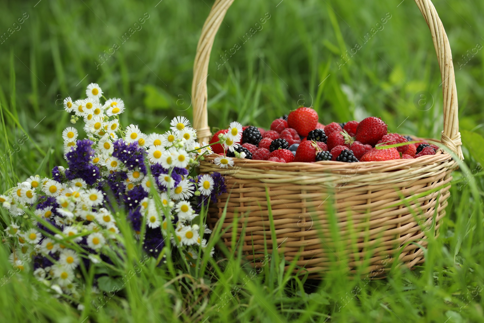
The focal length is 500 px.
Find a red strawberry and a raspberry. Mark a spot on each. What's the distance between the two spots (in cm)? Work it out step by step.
Red strawberry: at (381, 155), depth ≈ 42.7 cm
Raspberry: at (394, 141), depth ≈ 45.0 cm
Gap across the image ≈ 2.2 cm
Depth gap = 45.0 - 42.7 = 2.3 cm
Straight-line distance = sqrt(gap across the image^2 + depth gap^2) = sqrt(2.2^2 + 2.3^2) = 3.2 cm
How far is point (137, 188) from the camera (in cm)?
41.3
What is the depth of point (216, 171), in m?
0.432
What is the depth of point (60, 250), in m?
0.384
